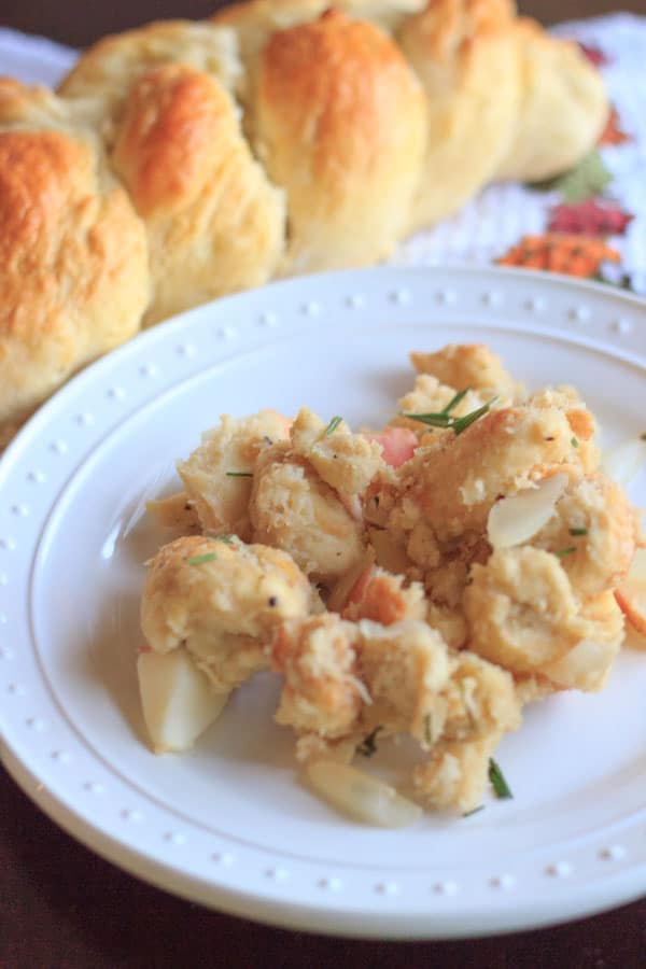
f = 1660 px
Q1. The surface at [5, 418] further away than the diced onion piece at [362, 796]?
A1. Yes

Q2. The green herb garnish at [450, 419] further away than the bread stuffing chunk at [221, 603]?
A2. Yes

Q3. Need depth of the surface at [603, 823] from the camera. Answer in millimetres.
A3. 423 mm, roughly.

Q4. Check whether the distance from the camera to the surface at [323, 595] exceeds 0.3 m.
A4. Yes

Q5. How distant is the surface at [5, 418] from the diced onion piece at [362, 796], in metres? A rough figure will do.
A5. My estimate is 0.20 m.

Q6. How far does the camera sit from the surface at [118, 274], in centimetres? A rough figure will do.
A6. The depth is 56 cm.

